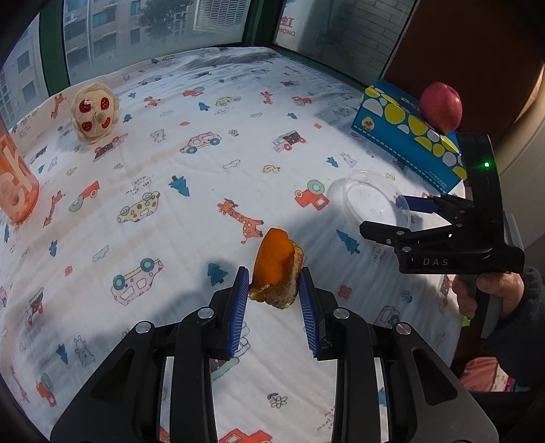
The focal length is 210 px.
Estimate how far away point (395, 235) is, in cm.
15.6
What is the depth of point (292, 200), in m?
0.216
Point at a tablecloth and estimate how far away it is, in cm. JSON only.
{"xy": [204, 190], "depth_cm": 20.0}
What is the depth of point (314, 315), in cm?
7.8
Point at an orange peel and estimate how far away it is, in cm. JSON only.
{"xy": [277, 269], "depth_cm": 11.7}
